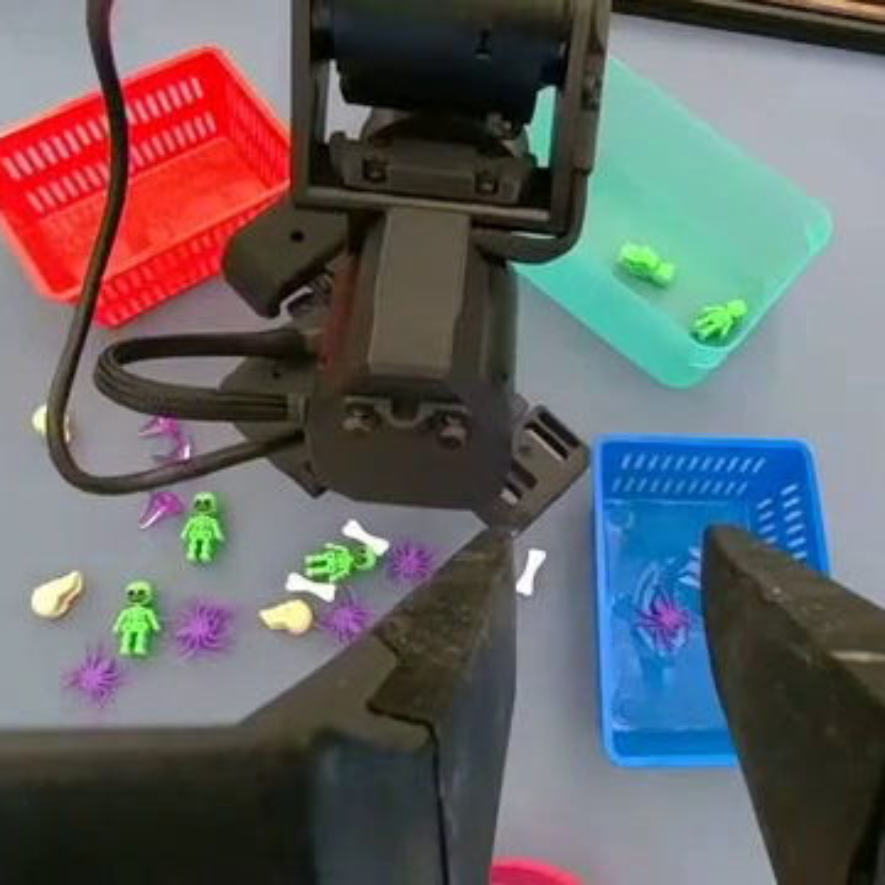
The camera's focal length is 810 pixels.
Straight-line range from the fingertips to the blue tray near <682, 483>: 32.9cm.
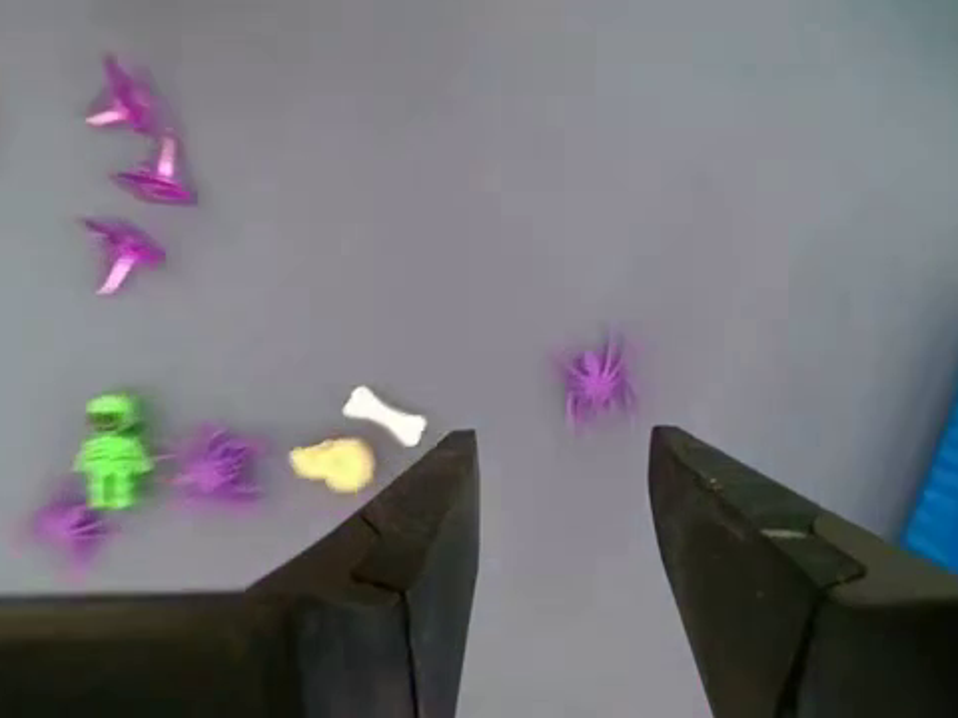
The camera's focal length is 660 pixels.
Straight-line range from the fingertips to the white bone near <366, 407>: 10.6cm.
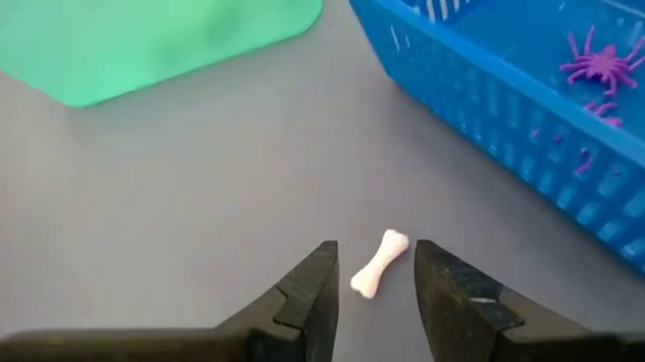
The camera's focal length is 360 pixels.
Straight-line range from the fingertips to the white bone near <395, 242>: 2.1cm.
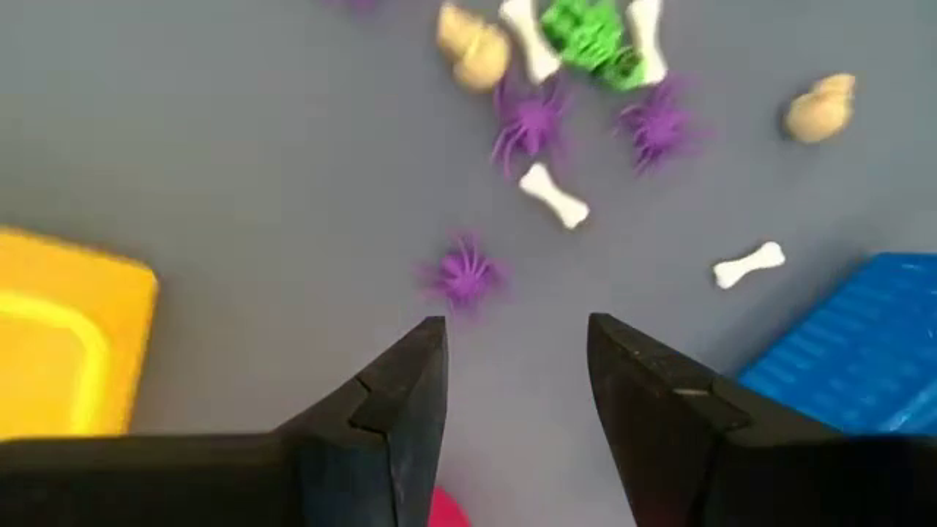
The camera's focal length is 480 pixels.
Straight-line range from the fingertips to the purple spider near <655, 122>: 9.2cm.
